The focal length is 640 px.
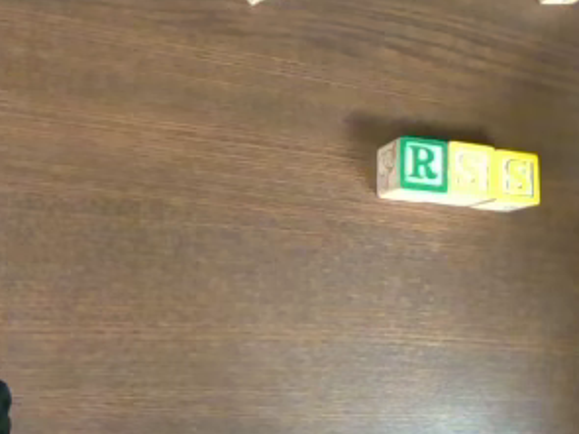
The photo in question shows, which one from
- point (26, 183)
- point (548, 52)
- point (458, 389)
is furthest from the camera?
point (548, 52)

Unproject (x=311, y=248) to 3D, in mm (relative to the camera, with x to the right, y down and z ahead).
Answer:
(13, 17, 358)

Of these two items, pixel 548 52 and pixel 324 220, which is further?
pixel 548 52

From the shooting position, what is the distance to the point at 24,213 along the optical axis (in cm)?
31.9

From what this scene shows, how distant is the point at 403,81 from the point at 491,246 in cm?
11.6

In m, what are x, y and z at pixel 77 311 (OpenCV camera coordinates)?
(-0.103, 0.046, 0.321)

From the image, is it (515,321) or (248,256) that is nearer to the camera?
(248,256)

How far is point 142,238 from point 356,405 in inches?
5.76

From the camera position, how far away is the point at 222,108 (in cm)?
35.5

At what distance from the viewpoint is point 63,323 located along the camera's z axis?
12.52 inches

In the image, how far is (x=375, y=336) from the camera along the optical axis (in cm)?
36.2

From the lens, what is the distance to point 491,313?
38.5 centimetres

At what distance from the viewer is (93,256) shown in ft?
1.070

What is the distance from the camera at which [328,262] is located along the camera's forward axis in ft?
1.181

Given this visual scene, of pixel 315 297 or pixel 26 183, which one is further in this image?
pixel 315 297

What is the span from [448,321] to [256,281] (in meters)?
0.118

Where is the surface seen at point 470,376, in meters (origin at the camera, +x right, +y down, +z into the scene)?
(0.106, 0.093, 0.375)

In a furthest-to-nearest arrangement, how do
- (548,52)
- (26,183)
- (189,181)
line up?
(548,52), (189,181), (26,183)

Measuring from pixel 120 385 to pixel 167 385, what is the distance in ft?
0.074

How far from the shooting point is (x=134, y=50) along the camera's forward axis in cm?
34.6

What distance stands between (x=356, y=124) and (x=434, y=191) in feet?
0.206

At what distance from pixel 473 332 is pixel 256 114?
0.596 ft

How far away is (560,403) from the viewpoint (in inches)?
15.34
